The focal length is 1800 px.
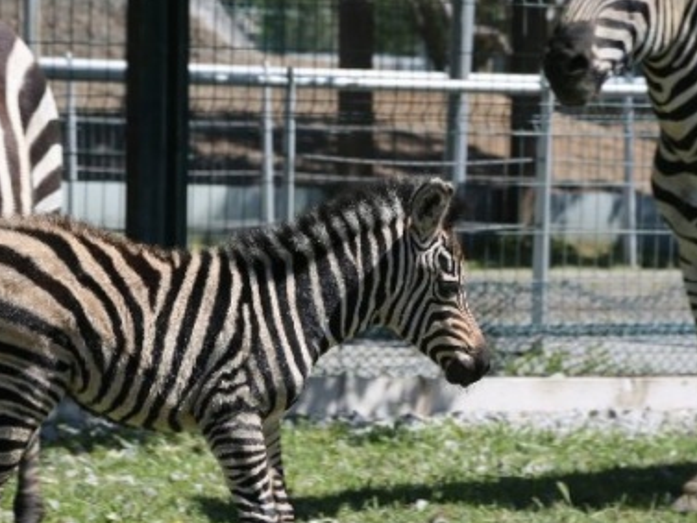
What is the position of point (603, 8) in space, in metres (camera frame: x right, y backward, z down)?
(1.10, -7.73, -1.09)

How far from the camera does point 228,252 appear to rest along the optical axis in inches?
237

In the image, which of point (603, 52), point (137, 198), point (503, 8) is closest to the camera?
point (603, 52)

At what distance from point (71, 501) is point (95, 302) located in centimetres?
252

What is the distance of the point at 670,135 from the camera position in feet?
26.4

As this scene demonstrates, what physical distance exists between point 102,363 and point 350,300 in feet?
2.94

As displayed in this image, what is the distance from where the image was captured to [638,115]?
442 inches

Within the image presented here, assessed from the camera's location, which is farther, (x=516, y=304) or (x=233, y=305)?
(x=516, y=304)

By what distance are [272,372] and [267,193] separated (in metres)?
5.38

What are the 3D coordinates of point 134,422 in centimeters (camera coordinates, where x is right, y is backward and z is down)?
(-69, -586, 52)

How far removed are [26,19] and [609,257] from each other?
12.4 ft

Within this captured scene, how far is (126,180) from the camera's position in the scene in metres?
9.85

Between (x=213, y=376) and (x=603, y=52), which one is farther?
(x=603, y=52)

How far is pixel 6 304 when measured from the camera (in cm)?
551

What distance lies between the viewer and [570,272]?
36.3 ft

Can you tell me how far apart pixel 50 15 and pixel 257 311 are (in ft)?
16.0

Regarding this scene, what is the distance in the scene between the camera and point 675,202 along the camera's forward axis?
8.07 m

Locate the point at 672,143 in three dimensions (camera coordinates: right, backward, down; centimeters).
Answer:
(146, -806, -53)

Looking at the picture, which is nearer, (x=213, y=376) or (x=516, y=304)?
(x=213, y=376)

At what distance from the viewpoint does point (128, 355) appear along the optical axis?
5.68 metres

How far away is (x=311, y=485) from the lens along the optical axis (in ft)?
27.5

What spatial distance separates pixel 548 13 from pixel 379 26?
128 cm

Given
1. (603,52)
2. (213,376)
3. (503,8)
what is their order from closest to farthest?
(213,376), (603,52), (503,8)
